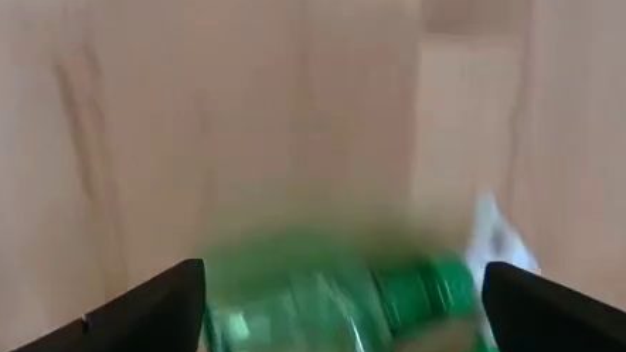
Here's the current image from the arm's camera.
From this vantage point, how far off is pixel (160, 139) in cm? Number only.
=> 20.6
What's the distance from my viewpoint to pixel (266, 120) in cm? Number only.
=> 20.4
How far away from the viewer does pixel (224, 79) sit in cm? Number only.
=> 20.1
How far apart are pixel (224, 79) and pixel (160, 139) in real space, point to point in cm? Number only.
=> 3.9
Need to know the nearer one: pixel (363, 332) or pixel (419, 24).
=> pixel (363, 332)
